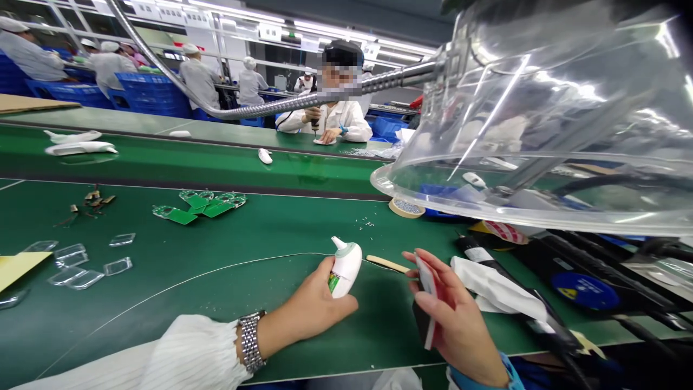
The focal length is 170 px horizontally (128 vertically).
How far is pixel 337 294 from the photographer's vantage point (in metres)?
0.203

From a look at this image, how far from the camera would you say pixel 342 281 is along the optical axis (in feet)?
0.691

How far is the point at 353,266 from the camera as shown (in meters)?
0.220

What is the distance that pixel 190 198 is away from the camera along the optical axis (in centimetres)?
35.3

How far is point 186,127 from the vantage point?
79.5 cm

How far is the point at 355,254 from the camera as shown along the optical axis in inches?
8.97

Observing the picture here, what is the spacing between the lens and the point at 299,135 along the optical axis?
0.972m

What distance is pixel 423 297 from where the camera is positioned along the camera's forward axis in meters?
0.159
